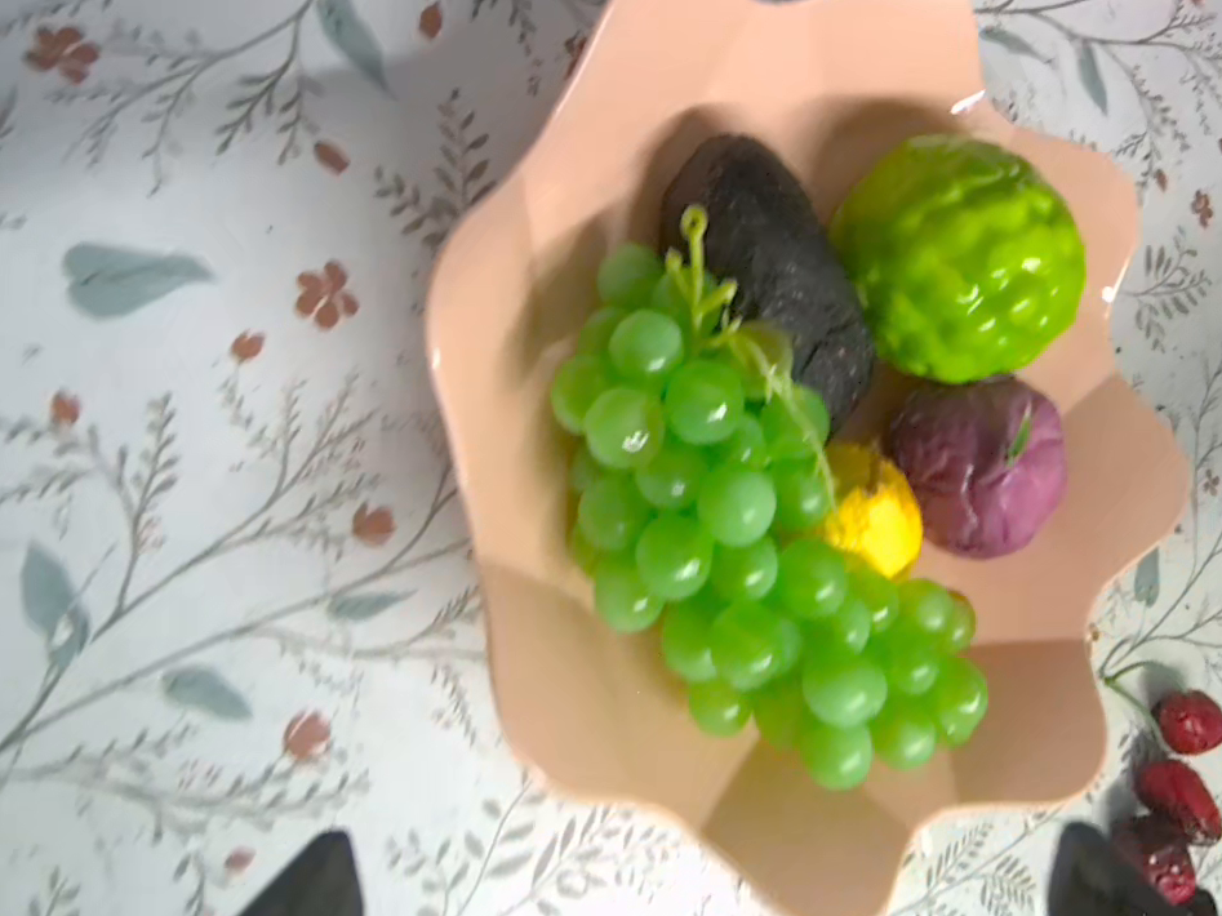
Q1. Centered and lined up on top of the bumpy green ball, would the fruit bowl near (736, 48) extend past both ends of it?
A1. Yes

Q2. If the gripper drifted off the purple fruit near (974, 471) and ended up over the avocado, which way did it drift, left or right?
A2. Left

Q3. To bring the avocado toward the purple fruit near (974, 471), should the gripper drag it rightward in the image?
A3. Yes

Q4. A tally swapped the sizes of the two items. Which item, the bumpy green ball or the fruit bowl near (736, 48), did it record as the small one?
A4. The fruit bowl

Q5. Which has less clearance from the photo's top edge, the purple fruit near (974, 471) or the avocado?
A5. The avocado

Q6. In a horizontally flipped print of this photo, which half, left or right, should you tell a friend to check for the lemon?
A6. Left

